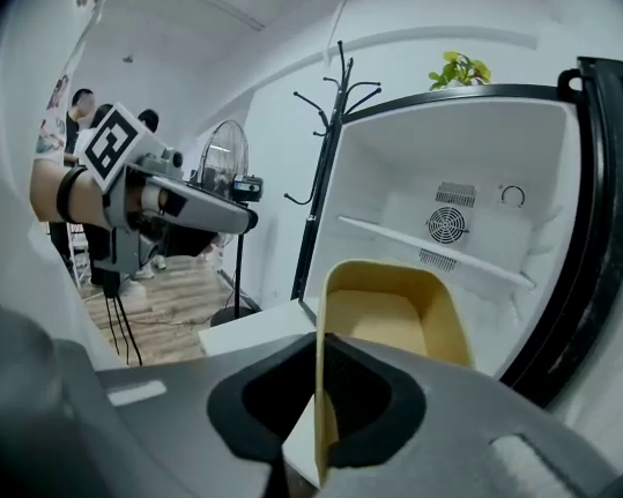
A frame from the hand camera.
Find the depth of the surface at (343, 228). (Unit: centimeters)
40.4 cm
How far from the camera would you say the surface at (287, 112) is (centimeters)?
112.7 cm
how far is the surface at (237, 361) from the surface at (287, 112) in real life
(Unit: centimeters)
152.5 cm
